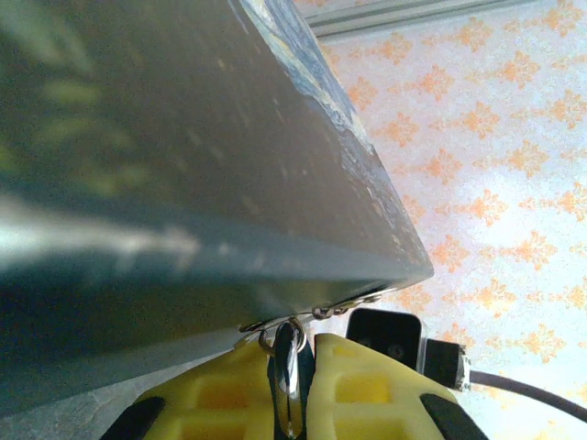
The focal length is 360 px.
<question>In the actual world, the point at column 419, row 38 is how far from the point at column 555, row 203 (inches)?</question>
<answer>13.6 inches.</answer>
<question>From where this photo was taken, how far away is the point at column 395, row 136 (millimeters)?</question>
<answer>613 millimeters.</answer>
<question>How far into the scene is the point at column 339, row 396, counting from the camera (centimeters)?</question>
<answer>6.6 centimeters.</answer>
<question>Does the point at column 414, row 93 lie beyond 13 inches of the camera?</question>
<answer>Yes.</answer>
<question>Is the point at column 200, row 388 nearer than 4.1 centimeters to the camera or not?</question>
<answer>No.</answer>
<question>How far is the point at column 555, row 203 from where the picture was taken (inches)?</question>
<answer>21.5 inches.</answer>
